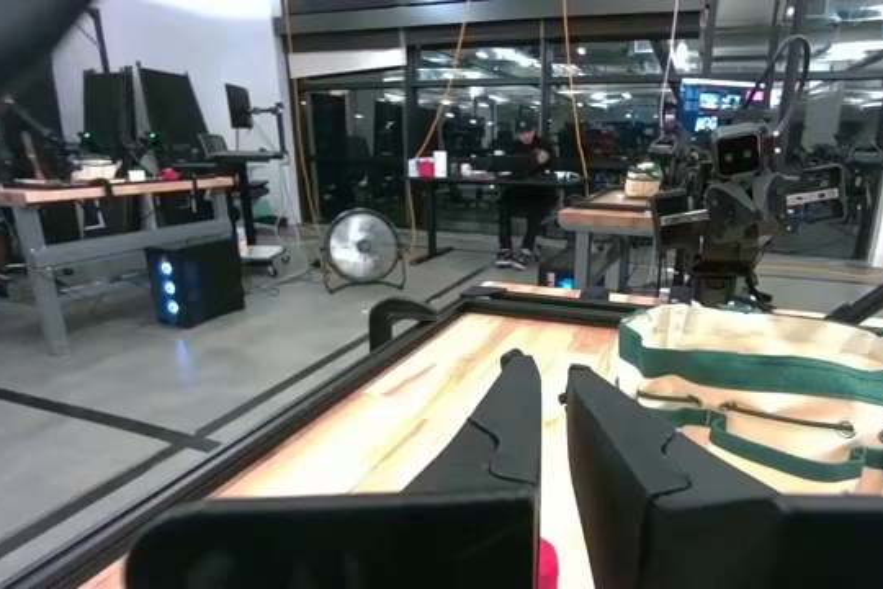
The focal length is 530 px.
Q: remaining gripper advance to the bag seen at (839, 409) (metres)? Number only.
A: 0.13
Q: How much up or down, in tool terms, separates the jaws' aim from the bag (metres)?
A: down 0.08
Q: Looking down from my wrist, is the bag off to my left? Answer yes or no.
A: No
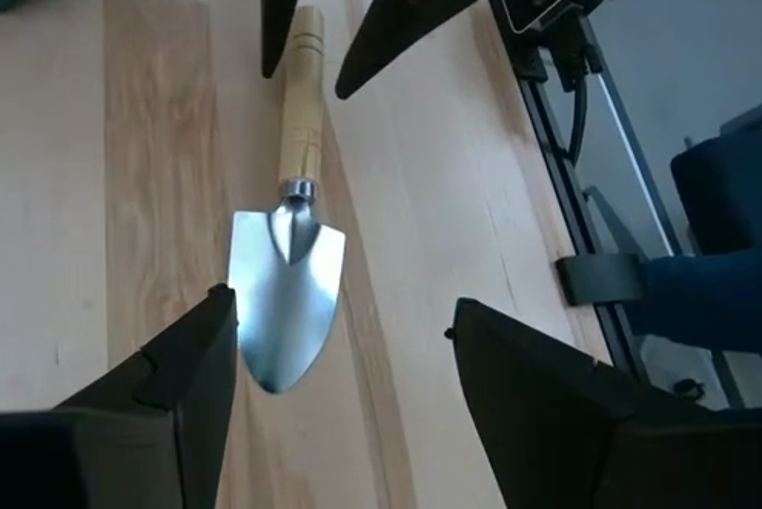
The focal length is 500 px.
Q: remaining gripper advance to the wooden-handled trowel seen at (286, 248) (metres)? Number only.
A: 0.09
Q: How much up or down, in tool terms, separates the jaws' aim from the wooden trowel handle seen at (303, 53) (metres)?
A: up 0.06
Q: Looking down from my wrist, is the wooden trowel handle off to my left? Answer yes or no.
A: Yes
